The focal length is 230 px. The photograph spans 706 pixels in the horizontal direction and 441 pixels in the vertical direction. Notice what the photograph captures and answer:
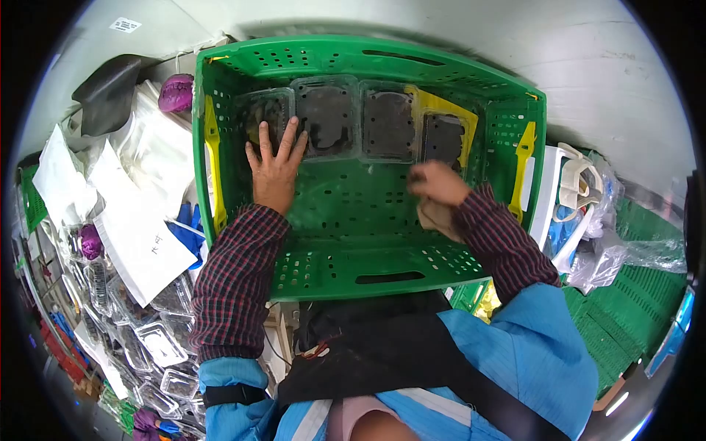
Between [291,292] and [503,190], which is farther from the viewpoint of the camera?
[503,190]

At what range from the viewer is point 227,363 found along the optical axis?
19.9cm

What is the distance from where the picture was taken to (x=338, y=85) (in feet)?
1.18

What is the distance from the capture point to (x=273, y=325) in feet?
2.92

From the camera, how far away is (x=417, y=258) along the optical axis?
0.48m

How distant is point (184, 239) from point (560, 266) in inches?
41.08

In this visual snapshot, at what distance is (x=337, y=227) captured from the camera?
0.53 m

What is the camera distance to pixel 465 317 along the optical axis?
9.06 inches

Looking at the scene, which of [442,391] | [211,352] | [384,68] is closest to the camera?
[442,391]

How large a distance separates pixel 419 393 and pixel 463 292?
132.7cm

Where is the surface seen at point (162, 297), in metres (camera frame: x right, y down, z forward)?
(-0.508, 0.183, 0.400)

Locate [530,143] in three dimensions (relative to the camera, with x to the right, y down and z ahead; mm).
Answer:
(352, -170, 340)

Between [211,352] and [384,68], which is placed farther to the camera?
[384,68]

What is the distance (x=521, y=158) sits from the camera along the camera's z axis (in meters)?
0.37

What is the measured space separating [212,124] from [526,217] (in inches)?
23.32

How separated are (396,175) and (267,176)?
0.29m

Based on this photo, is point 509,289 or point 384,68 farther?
point 384,68

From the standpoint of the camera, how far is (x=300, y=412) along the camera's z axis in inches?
5.47

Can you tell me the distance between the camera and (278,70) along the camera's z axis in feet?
1.07

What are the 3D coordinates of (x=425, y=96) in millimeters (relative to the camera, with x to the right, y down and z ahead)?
(154, -298, 438)

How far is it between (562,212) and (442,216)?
495 millimetres

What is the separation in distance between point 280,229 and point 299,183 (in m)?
0.18

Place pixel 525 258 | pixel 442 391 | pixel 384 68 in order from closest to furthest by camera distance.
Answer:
pixel 442 391 < pixel 525 258 < pixel 384 68
